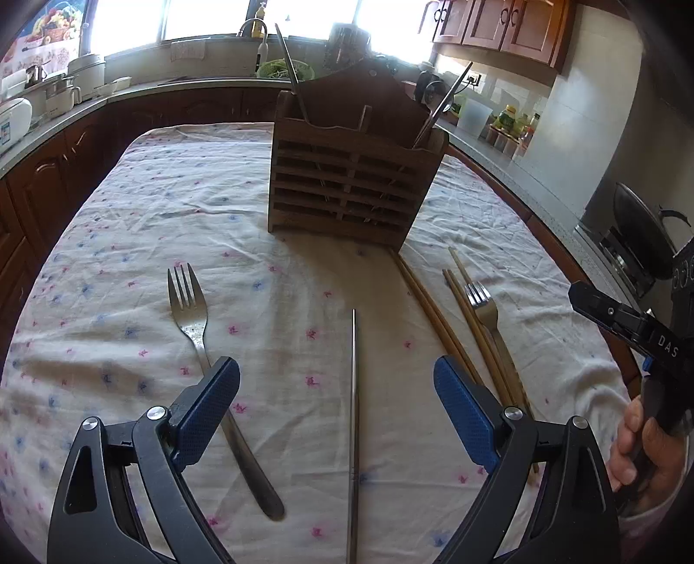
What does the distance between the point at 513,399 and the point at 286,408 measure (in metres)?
0.192

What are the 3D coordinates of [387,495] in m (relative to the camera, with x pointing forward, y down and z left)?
(0.124, 0.128, -0.033)

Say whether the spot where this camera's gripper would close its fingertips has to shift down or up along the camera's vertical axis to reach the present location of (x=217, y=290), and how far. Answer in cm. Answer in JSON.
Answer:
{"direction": "up", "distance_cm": 3.0}

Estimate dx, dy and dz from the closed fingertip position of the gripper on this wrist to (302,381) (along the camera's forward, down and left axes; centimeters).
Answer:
(3.7, 2.9, 2.0)

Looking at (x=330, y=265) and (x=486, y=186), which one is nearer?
(x=330, y=265)

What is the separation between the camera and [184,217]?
0.822 ft

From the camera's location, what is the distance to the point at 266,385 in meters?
0.160

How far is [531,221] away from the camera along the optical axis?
50.1cm

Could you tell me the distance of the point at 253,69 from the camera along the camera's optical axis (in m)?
1.159

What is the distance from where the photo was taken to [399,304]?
23.3cm

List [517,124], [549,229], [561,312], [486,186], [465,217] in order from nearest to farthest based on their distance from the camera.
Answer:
[561,312] < [465,217] < [549,229] < [486,186] < [517,124]

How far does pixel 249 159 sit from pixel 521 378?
0.458m

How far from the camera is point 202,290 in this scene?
19.7cm

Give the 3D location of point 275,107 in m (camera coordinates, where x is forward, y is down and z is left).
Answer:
(1.001, -0.803, 0.265)

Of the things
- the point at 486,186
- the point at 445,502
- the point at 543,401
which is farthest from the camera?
the point at 486,186

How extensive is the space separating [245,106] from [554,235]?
1241 mm

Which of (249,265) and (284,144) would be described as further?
(249,265)

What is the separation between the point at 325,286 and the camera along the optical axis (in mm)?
229

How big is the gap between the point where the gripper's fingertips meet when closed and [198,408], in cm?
7.3

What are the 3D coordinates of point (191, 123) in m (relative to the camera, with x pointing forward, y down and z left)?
(0.947, -0.746, 0.656)

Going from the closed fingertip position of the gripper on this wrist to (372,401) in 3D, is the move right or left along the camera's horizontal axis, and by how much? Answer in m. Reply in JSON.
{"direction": "right", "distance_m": 0.026}

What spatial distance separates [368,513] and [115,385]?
0.594 feet

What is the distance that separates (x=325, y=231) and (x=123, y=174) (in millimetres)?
346

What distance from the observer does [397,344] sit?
0.203 meters

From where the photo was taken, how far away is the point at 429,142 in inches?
8.59

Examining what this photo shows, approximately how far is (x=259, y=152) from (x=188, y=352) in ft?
1.168

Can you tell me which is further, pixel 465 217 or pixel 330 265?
pixel 465 217
